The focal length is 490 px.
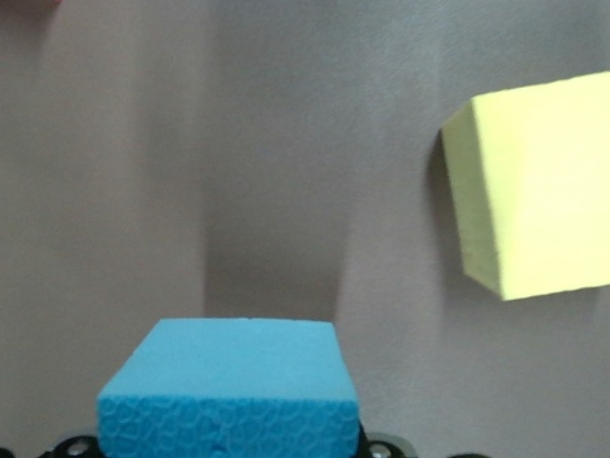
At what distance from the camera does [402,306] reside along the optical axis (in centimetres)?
22.0

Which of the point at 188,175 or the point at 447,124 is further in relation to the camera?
the point at 188,175

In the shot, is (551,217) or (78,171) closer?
(551,217)

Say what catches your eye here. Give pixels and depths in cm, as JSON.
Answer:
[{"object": "blue block", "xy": [231, 433], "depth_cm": 10.5}]

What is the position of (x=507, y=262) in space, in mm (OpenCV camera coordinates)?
(63, 11, 155)

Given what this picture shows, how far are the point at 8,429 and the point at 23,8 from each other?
0.216 metres

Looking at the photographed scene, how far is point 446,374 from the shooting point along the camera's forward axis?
0.722 feet

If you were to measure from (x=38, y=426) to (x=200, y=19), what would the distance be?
0.725ft

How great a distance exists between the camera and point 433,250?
21.6 centimetres

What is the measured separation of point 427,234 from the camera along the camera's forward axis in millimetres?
216

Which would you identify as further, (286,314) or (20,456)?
(20,456)

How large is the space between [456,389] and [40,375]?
0.206 meters

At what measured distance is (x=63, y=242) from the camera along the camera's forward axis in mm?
234

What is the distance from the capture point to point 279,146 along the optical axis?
21.9cm

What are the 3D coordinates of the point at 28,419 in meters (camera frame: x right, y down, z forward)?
(-0.146, 0.101, 0.244)

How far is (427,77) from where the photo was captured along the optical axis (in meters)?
0.211

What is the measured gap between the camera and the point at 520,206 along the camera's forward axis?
0.153 meters

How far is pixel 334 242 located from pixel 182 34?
117mm
